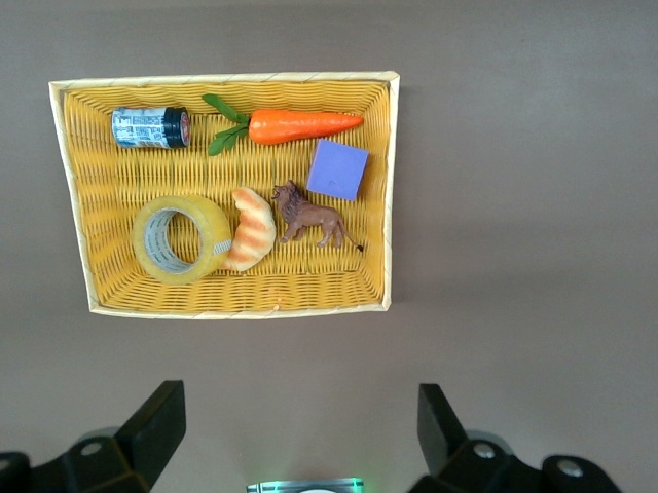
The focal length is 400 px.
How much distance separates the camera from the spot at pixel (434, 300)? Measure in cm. 58.5
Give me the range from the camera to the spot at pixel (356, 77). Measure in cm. 44.8
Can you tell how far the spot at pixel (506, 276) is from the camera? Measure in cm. 58.0
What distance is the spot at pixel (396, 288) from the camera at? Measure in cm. 57.8
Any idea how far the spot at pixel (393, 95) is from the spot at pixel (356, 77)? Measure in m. 0.047
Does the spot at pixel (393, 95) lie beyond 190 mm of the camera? yes
